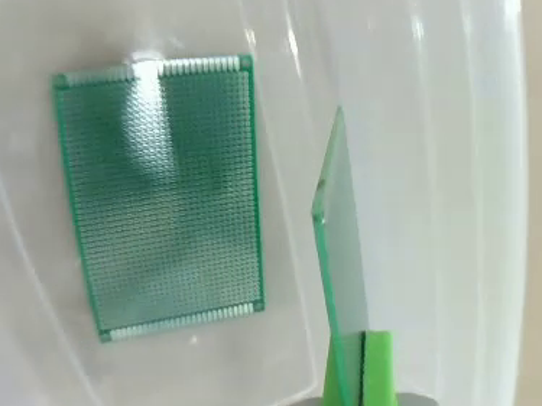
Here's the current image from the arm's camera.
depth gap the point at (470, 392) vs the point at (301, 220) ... 94 mm
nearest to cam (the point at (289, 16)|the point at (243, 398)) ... The point at (289, 16)
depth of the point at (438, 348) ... 313 mm
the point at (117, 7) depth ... 191 mm
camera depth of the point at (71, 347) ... 229 mm
